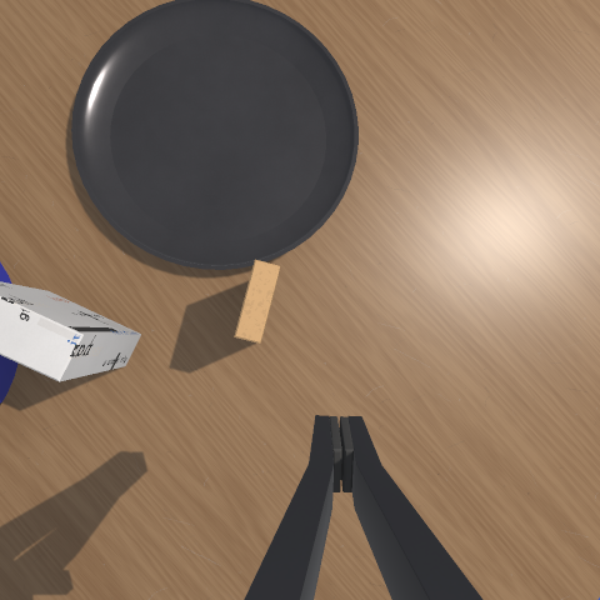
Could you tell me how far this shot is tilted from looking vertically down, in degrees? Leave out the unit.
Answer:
6
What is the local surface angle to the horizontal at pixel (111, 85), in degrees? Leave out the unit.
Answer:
21
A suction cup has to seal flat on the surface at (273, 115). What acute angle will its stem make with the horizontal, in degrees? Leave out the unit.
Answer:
90
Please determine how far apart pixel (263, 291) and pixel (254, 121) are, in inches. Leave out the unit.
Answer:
5
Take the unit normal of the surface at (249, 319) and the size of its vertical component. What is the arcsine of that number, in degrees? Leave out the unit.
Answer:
90
